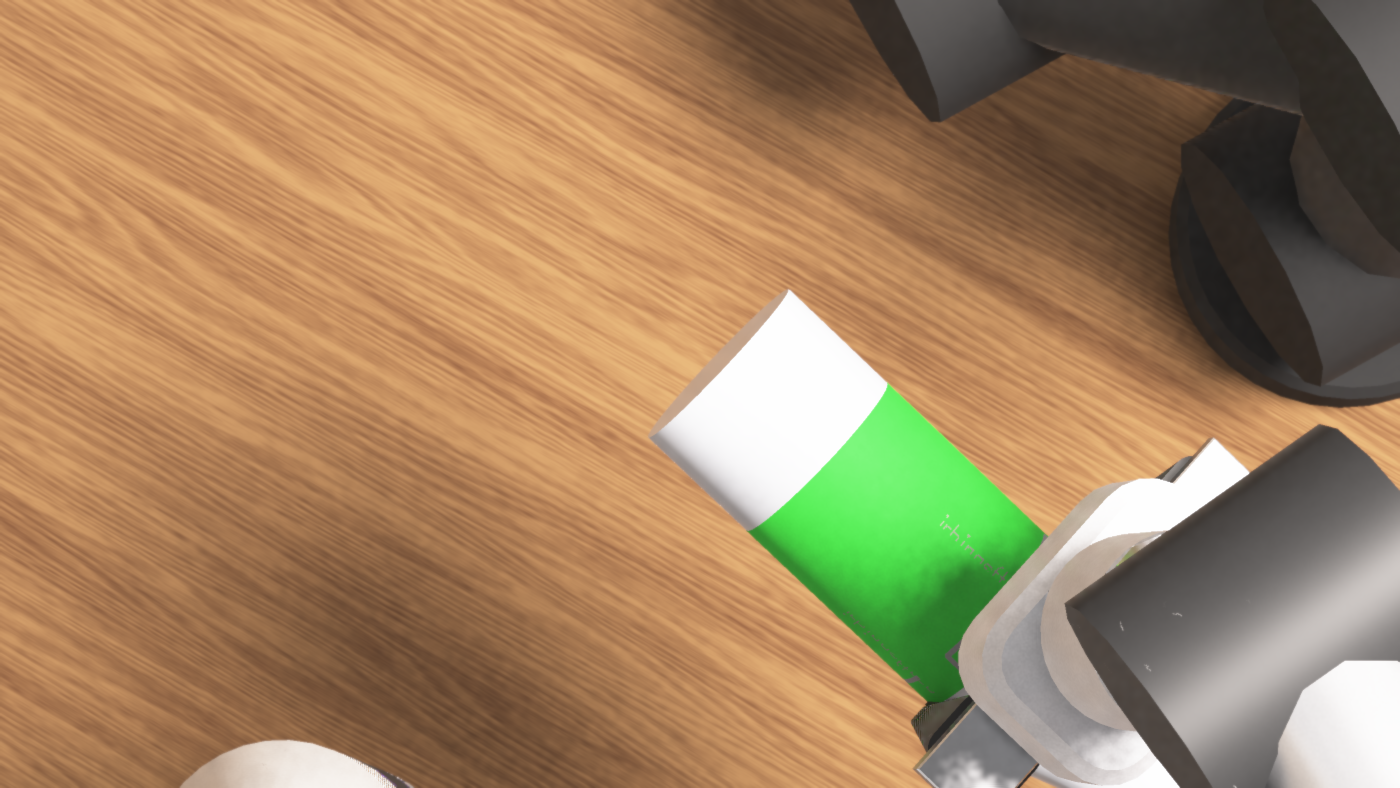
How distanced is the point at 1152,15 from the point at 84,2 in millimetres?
486

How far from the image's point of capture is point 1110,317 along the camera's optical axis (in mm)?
1579

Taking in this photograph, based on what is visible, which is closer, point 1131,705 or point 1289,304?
point 1131,705

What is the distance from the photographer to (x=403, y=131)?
1590 millimetres

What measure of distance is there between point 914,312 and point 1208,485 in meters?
0.495

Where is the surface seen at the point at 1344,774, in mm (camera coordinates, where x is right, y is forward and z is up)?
(142, 888, -84)

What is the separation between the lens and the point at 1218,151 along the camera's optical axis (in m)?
1.450

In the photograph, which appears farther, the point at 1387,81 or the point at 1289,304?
the point at 1289,304

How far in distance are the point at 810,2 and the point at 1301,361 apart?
25.5 cm

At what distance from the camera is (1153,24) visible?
1313 mm

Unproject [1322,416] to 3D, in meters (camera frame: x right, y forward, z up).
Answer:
(0.243, 1.574, -0.009)

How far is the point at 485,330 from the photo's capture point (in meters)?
1.580

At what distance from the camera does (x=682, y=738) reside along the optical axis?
156.0 centimetres

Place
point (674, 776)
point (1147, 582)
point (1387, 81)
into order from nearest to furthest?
point (1147, 582)
point (1387, 81)
point (674, 776)

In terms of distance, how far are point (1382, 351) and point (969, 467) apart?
1.109 ft

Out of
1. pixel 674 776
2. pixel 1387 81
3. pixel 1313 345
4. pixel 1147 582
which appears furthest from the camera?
pixel 674 776

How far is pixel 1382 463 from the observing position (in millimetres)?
1572

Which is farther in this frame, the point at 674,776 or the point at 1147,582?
the point at 674,776

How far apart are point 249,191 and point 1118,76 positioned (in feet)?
1.133

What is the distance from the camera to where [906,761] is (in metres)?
1.558

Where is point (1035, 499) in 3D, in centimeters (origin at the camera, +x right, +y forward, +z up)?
(13.1, 157.1, -4.1)

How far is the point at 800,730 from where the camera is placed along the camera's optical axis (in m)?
1.560

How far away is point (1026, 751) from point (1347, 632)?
19.4 cm
